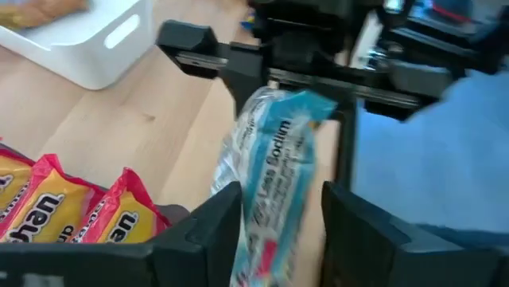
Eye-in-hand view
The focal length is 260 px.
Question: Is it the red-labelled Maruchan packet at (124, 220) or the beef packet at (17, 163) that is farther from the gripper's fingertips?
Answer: the beef packet

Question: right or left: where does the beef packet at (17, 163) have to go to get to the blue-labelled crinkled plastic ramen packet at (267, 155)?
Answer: right

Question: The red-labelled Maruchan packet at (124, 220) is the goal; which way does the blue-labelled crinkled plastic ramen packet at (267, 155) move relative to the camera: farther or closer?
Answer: farther

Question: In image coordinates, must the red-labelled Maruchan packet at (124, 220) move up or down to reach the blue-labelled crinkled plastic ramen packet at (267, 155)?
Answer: up

